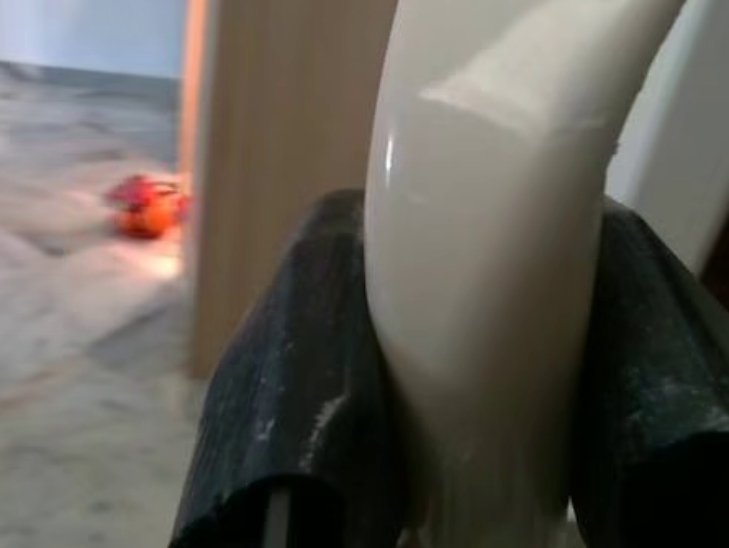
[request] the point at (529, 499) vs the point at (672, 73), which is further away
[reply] point at (672, 73)
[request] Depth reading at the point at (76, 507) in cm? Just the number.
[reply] 102.6
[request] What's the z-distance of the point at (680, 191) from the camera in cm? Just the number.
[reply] 84.9
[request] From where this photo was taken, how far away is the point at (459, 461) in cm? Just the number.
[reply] 6.3
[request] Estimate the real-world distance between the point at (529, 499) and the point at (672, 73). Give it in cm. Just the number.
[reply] 86.8
